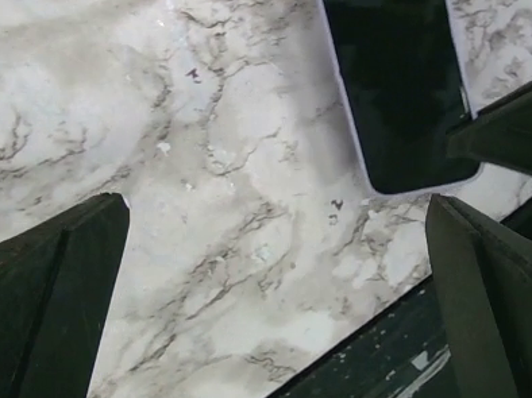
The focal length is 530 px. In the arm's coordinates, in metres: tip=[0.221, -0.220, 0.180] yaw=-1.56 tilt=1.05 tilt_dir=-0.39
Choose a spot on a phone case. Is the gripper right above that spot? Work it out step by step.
Phone case: at (454, 33)
Where the gripper would land: (113, 190)
Error right in the image ≈ 0.169 m
Error up in the image ≈ 0.091 m
Image right, in the arm's axes = (cos(yaw), sin(yaw)) = (cos(-1.56), sin(-1.56)) = (0.011, -1.000)
Image up, in the arm's axes = (-sin(yaw), cos(yaw)) = (1.000, 0.011)
Move = error right × image right + error up × image up = 0.169 × (0.011, -1.000) + 0.091 × (1.000, 0.011) = (0.093, -0.168) m
Target = tip + move = (0.221, -0.220) + (0.093, -0.168) = (0.314, -0.388) m
Distance to move = √(0.093² + (-0.168)²) = 0.192 m
Lined up (within 0.02 m)? 0.192 ≥ 0.02, so no
